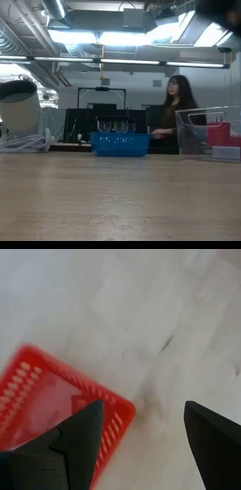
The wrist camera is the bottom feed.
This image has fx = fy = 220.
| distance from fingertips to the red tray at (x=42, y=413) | 0.157 m |
